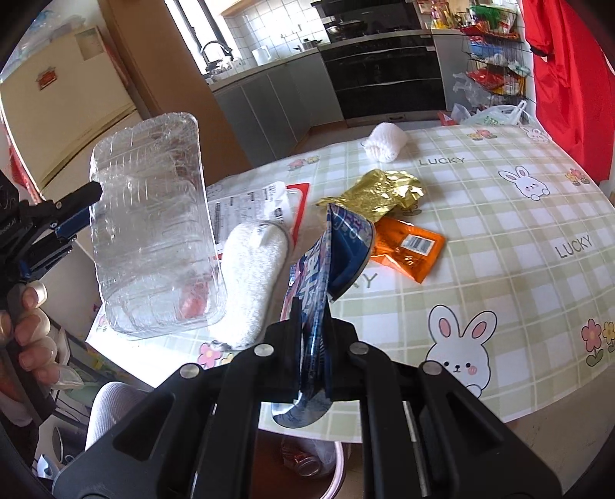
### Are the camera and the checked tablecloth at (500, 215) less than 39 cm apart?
yes

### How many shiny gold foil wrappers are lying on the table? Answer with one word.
One

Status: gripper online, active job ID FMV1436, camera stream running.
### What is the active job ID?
The job ID is FMV1436.

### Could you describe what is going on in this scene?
A tilted view shows a table with a checked, cartoon-printed cover and several crumpled wrappers and white fabric-like items on it. A clear ridged plastic tray is held up on the left, and black gripper parts fill the bottom of the view. Behind the table is a kitchen with grey cabinets and a sink.

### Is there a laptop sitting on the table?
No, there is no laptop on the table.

